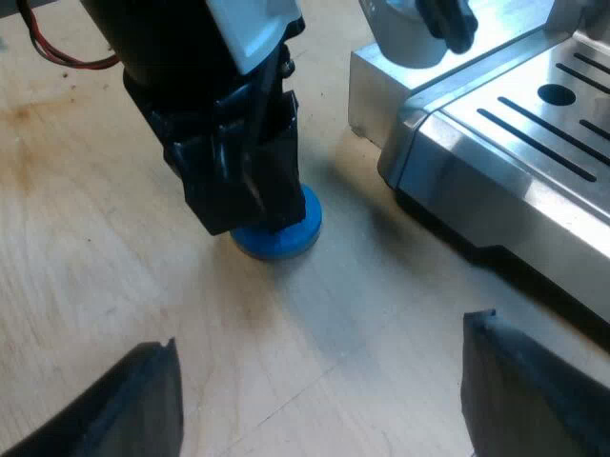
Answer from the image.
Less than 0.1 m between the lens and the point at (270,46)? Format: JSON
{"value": false}
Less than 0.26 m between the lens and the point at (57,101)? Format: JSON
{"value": false}
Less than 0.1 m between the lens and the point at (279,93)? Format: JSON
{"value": false}
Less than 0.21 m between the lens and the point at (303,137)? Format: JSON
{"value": false}
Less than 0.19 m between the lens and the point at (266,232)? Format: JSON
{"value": false}
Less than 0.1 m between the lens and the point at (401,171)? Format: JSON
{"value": false}
